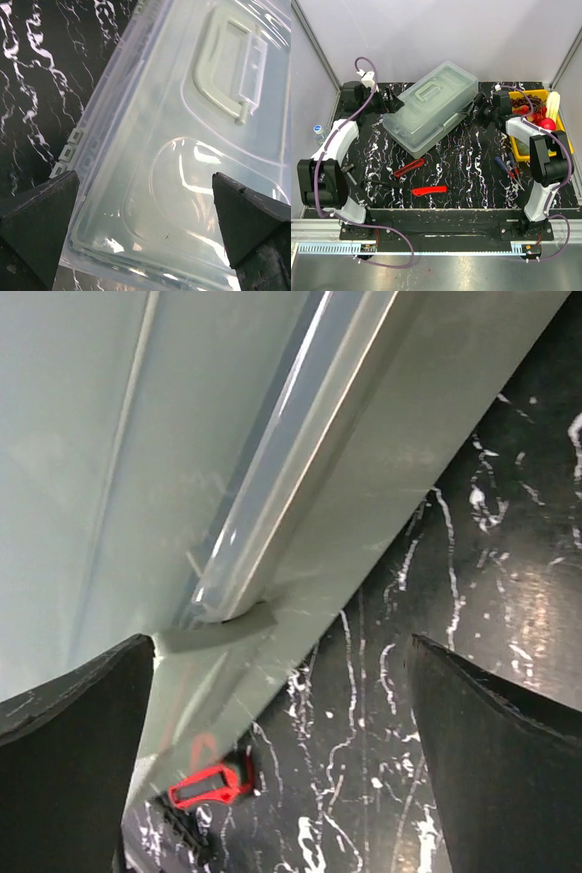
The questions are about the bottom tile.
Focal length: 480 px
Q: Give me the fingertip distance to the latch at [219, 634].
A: 2.3 inches, roughly.
